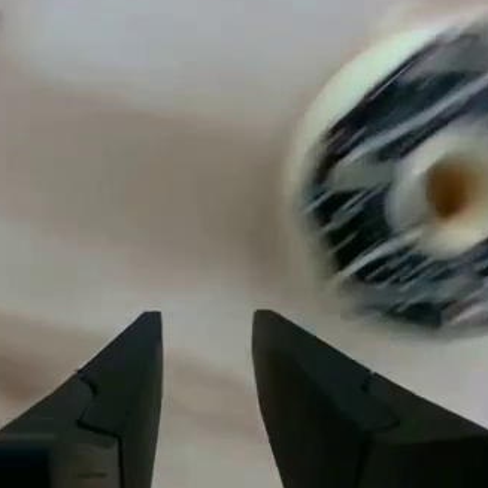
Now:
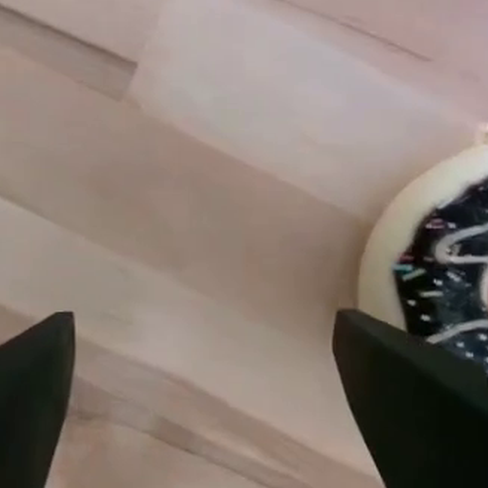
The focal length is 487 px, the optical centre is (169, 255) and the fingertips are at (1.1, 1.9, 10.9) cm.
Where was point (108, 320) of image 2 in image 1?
[36, 293]
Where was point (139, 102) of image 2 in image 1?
[12, 59]
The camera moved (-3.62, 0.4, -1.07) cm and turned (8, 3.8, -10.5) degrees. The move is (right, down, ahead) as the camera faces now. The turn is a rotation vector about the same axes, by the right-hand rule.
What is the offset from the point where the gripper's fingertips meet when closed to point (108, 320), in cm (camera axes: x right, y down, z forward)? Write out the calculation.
Match in image 1: (36, 293)
Lens distortion: small
Without the rotation = (36, 293) rotated by (-8, -3.8, 10.5) degrees = (-13, 335)
Parallax in x = -13 - 108 = -121 px
Pixels from centre = -13 - 169 = -182 px
Depth = (focal length · move right - pixels from centre · move ahead) / parallax = (487 · (-3.62) - (-182) · (-1.07)) / (-121) = (-1762.94 - 194.74) / (-121) = -1957.68 / (-121) = 16.2 cm
Right of the camera = (x - centre x) · depth / focal length = (108 - 169) · 16.2 / 487 = -2.0 cm
Down from the camera = (y - centre y) · depth / focal length = (320 - 255) · 16.2 / 487 = 2.2 cm
From the fingertips = (right, down, depth) - fingertips = (-2.0, 2.2, 16.2) - (1.1, 1.9, 10.9) = (-3.1, 0.3, 5.3) cm
Between the fingers? no
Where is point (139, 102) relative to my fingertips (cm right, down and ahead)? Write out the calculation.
Match in image 1: (12, 59)
Lens distortion: small
Without the rotation = (12, 59) rotated by (-8, -3.8, 10.5) degrees = (16, 104)
Parallax in x = 16 - 139 = -123 px
Pixels from centre = 16 - 169 = -153 px
Depth = (focal length · move right - pixels from centre · move ahead) / parallax = (487 · (-3.62) - (-153) · (-1.07)) / (-123) = (-1762.94 - 163.71) / (-123) = -1926.65 / (-123) = 15.7 cm
Right of the camera = (x - centre x) · depth / focal length = (139 - 169) · 15.7 / 487 = -1.0 cm
Down from the camera = (y - centre y) · depth / focal length = (102 - 255) · 15.7 / 487 = -4.9 cm
From the fingertips = (right, down, depth) - fingertips = (-1.0, -4.9, 15.7) - (1.1, 1.9, 10.9) = (-2.1, -6.8, 4.8) cm
Between the fingers? no
